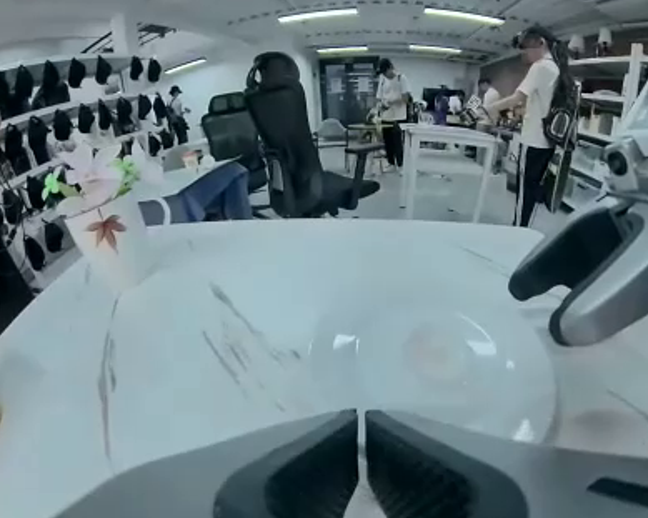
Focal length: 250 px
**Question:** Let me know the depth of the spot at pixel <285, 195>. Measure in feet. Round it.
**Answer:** Close to 4 feet.

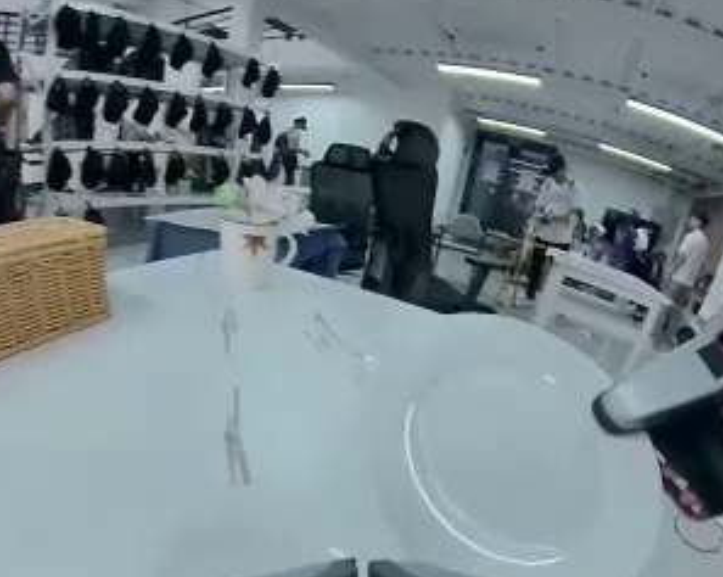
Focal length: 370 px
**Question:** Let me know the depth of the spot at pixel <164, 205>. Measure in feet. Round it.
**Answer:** Close to 9 feet.

